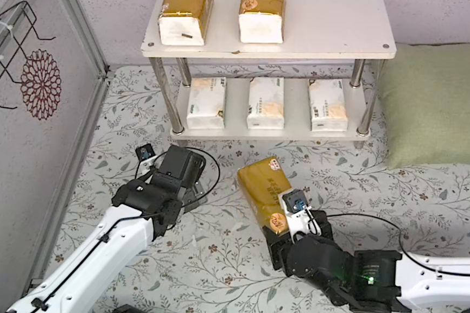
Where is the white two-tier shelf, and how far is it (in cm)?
(311, 85), 103.9 cm
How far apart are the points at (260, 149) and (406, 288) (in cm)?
57.2
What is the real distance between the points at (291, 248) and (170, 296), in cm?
37.7
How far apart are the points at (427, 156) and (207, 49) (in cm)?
55.9
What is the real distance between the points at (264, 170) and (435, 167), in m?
0.477
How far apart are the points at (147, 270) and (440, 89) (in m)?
0.804
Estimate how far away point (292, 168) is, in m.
1.017
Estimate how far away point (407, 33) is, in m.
1.193
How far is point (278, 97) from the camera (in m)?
1.013
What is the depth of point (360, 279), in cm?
59.6
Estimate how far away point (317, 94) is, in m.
1.025
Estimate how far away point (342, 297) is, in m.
0.563
